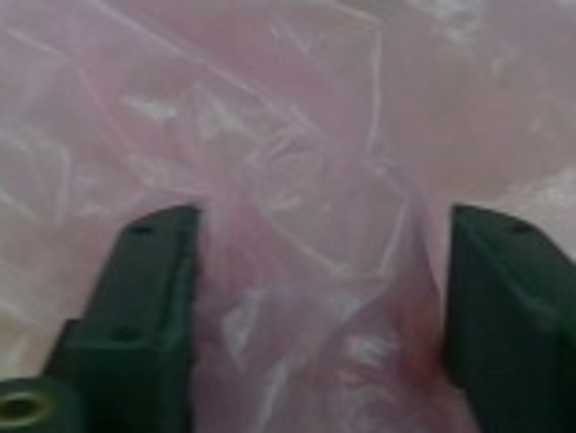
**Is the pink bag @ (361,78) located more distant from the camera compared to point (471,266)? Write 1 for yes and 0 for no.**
1

